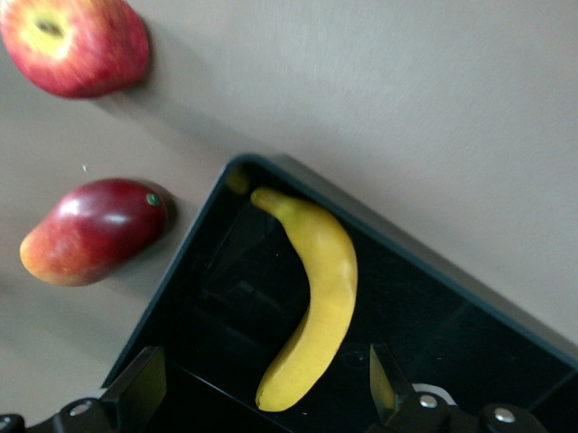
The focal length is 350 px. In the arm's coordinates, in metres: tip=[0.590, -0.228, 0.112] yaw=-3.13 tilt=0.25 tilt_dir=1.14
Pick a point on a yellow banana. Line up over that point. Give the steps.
Yellow banana: at (316, 299)
Where the gripper would land: (294, 253)
Error right in the picture ≈ 0.019 m
Error up in the picture ≈ -0.012 m
Picture right, in the arm's axes = (cos(yaw), sin(yaw)) = (cos(-3.13), sin(-3.13)) = (-1.000, -0.012)
Picture up, in the arm's axes = (-sin(yaw), cos(yaw)) = (0.012, -1.000)
Move = error right × picture right + error up × picture up = 0.019 × (-1.000, -0.012) + (-0.012) × (0.012, -1.000) = (-0.019, 0.012) m
New position = tip + move = (0.590, -0.228) + (-0.019, 0.012) = (0.571, -0.216) m
Distance to move = √((-0.019)² + 0.012²) = 0.022 m
Lined up to begin with (within 0.02 m)? 0.022 ≥ 0.02, so no
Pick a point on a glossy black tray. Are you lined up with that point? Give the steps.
Glossy black tray: at (452, 316)
Where the gripper would land: (294, 253)
Error right in the picture ≈ 0.125 m
Error up in the picture ≈ -0.050 m
Picture right, in the arm's axes = (cos(yaw), sin(yaw)) = (cos(-3.13), sin(-3.13)) = (-1.000, -0.012)
Picture up, in the arm's axes = (-sin(yaw), cos(yaw)) = (0.012, -1.000)
Move = error right × picture right + error up × picture up = 0.125 × (-1.000, -0.012) + (-0.050) × (0.012, -1.000) = (-0.126, 0.049) m
New position = tip + move = (0.590, -0.228) + (-0.126, 0.049) = (0.464, -0.179) m
Distance to move = √((-0.126)² + 0.049²) = 0.135 m
Lined up (within 0.02 m)? 0.135 ≥ 0.02, so no
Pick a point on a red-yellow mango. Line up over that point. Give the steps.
Red-yellow mango: at (95, 230)
Where the gripper would land: (294, 253)
Error right in the picture ≈ -0.127 m
Error up in the picture ≈ 0.034 m
Picture right, in the arm's axes = (cos(yaw), sin(yaw)) = (cos(-3.13), sin(-3.13)) = (-1.000, -0.012)
Picture up, in the arm's axes = (-sin(yaw), cos(yaw)) = (0.012, -1.000)
Move = error right × picture right + error up × picture up = -0.127 × (-1.000, -0.012) + 0.034 × (0.012, -1.000) = (0.127, -0.032) m
New position = tip + move = (0.590, -0.228) + (0.127, -0.032) = (0.717, -0.260) m
Distance to move = √(0.127² + (-0.032)²) = 0.131 m
Lined up to begin with (within 0.02 m)? 0.131 ≥ 0.02, so no
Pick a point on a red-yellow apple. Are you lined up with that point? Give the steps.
Red-yellow apple: at (77, 46)
Where the gripper would land: (294, 253)
Error right in the picture ≈ -0.117 m
Error up in the picture ≈ 0.144 m
Picture right, in the arm's axes = (cos(yaw), sin(yaw)) = (cos(-3.13), sin(-3.13)) = (-1.000, -0.012)
Picture up, in the arm's axes = (-sin(yaw), cos(yaw)) = (0.012, -1.000)
Move = error right × picture right + error up × picture up = -0.117 × (-1.000, -0.012) + 0.144 × (0.012, -1.000) = (0.119, -0.143) m
New position = tip + move = (0.590, -0.228) + (0.119, -0.143) = (0.709, -0.371) m
Distance to move = √(0.119² + (-0.143)²) = 0.186 m
Lined up (within 0.02 m)? 0.186 ≥ 0.02, so no
